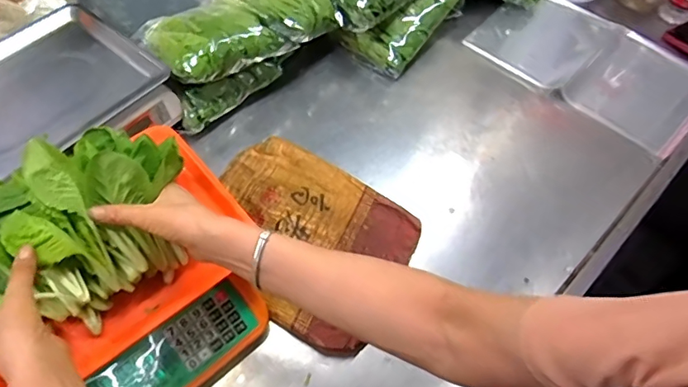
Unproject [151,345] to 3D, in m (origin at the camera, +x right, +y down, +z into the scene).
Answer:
(-0.210, 0.165, 0.533)

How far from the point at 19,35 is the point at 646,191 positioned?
978mm

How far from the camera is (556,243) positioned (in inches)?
28.59

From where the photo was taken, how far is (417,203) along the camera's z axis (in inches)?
28.92

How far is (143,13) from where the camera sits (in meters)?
1.016

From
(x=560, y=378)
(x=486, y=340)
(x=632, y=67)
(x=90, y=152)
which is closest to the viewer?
(x=560, y=378)

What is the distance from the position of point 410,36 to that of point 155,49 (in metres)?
0.425

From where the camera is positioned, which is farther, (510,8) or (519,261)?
(510,8)

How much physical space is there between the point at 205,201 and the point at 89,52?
1.117ft

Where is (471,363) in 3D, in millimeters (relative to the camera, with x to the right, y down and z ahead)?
(89, 120, 364)

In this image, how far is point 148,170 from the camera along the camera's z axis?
0.487 m

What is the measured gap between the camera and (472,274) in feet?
2.279

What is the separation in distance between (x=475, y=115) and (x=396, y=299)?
1.713ft

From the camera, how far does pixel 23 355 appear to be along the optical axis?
0.357 m

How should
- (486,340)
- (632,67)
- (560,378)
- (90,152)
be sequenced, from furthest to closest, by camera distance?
(632,67) > (90,152) > (486,340) > (560,378)

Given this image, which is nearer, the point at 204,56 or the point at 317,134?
the point at 204,56

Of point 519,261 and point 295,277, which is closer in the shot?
point 295,277

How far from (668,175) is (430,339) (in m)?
0.573

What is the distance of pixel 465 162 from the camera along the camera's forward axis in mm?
786

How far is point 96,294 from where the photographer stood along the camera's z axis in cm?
49.3

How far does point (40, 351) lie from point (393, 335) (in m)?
0.269

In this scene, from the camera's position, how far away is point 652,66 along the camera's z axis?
94.5 centimetres

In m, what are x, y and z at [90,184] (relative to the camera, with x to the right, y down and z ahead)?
(-0.242, -0.009, 0.455)
